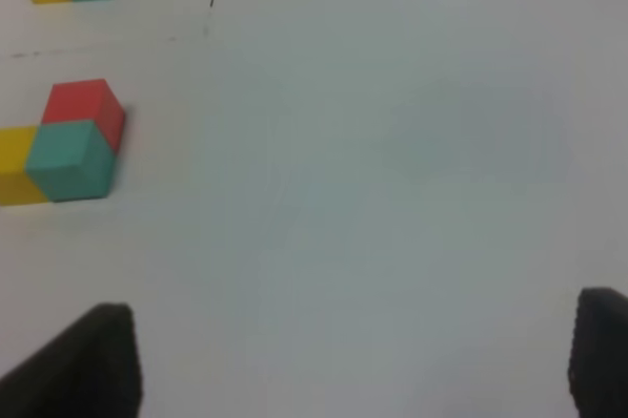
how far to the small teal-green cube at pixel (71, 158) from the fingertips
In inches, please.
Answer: My estimate: 14.1 in.
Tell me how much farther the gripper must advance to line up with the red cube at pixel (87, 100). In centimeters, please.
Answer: 34.6 cm ahead.
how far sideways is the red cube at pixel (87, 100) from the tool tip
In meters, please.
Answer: I'd say 0.173 m left.
